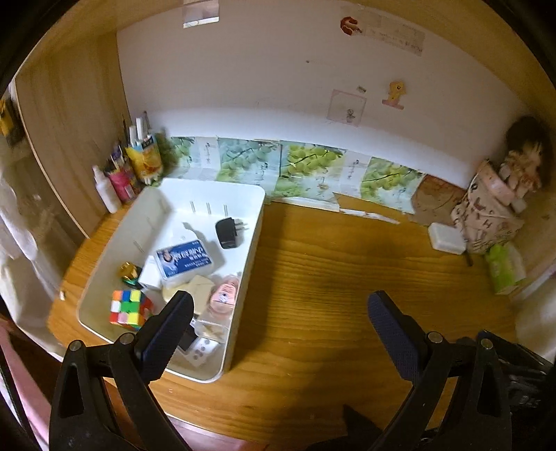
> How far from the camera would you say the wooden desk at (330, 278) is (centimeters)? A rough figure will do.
36 cm.
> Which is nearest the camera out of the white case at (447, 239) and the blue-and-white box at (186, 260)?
The blue-and-white box.
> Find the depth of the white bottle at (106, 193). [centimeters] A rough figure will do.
38 cm.
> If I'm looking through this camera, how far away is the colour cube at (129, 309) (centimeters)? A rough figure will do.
24 cm.
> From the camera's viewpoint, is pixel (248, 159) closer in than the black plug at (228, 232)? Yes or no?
No.
